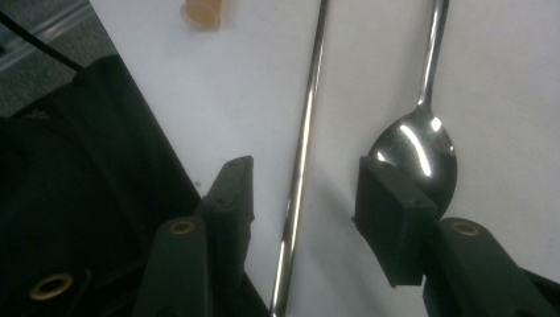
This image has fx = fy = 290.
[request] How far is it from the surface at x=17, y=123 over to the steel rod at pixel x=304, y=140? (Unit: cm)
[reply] 23.3 centimeters.
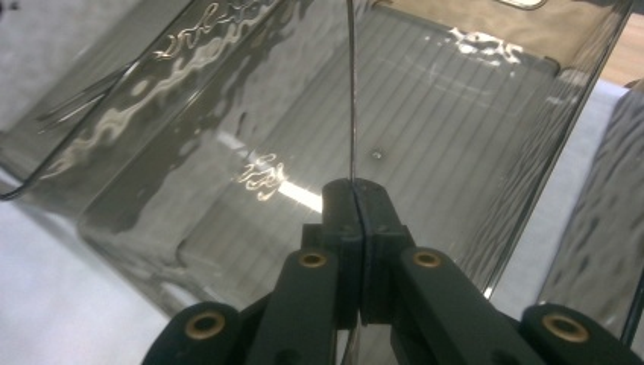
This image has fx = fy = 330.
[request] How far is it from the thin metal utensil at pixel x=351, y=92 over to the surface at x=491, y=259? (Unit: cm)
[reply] 15.0 centimeters.
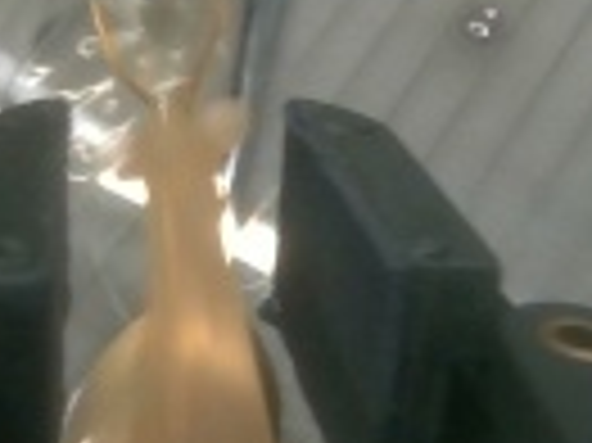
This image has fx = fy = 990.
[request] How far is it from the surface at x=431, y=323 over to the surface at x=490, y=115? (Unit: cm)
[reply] 12.8 centimeters.
